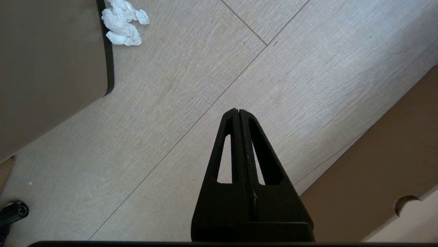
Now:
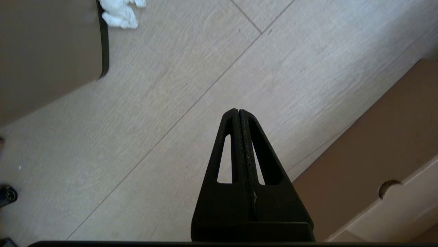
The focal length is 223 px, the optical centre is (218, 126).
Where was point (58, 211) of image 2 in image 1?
[68, 225]
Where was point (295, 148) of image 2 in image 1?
[304, 159]
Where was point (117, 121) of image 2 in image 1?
[124, 136]
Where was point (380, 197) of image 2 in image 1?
[397, 214]
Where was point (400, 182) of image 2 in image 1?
[418, 198]
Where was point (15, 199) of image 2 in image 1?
[26, 214]
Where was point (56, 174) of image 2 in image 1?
[66, 188]
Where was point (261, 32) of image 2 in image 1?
[266, 44]
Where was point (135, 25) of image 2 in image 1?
[139, 42]
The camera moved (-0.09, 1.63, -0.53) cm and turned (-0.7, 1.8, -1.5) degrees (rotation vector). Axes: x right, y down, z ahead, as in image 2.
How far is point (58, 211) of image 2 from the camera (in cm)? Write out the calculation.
Match in image 1: (68, 225)
Lens distortion: small
Without the rotation = (68, 225) rotated by (0.7, -1.8, 1.5) degrees = (56, 220)
Shift in y = 220 - 211 = 9 px, too small to triangulate
Estimated depth ≈ 46.6 cm
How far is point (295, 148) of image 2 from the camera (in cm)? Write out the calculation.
Match in image 1: (304, 159)
Lens distortion: small
Without the rotation = (304, 159) rotated by (0.7, -1.8, 1.5) degrees = (295, 158)
Shift in y = 158 - 148 = 10 px
Pixels from centre = 158 - 126 = 32 px
Depth = (focal length * move down - pixels from centre * move ahead) / shift = (223 * 1.63 - 32 * (-0.53)) / 10 = (363.49 - (-16.96)) / 10 = 380.45 / 10 = 38.0 cm
